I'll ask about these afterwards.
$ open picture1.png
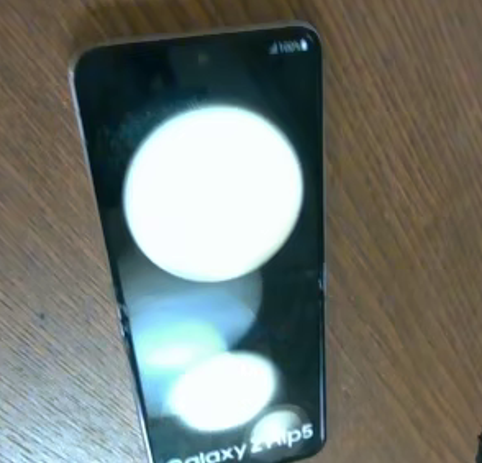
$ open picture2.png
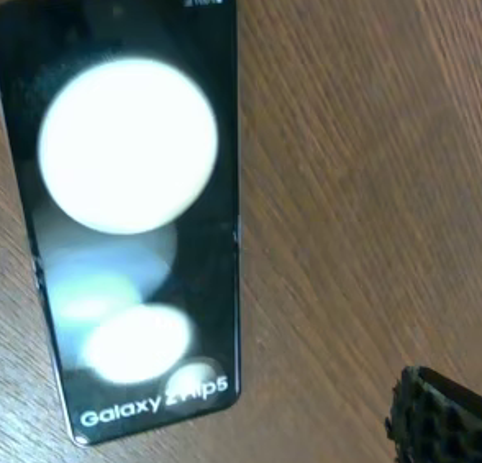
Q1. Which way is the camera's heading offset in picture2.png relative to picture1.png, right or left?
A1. Right

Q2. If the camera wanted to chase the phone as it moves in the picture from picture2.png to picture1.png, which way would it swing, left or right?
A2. Right

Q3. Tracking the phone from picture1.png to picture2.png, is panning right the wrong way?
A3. Yes

